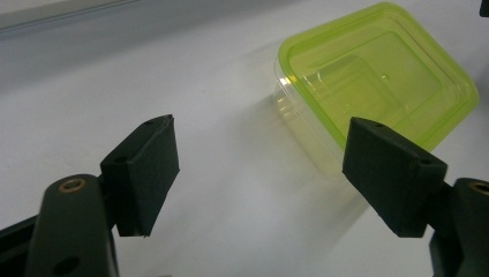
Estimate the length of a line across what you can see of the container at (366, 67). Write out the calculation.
Physical size ≈ 14.8 cm
Edge pixels: (286, 122), (451, 59)
Size in the image = √((451 - 286)² + (122 - 59)²) = 177 px
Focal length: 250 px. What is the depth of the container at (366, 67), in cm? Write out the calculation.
Distance from the camera = focal length × physical size / size in the image = 250 × 14.8 / 177 = 20.9 cm
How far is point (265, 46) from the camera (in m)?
0.23
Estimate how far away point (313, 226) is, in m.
0.17
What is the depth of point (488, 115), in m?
0.28
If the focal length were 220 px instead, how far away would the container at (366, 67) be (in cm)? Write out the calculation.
Distance from the camera = focal length × physical size / size in the image = 220 × 14.8 / 177 = 18.4 cm
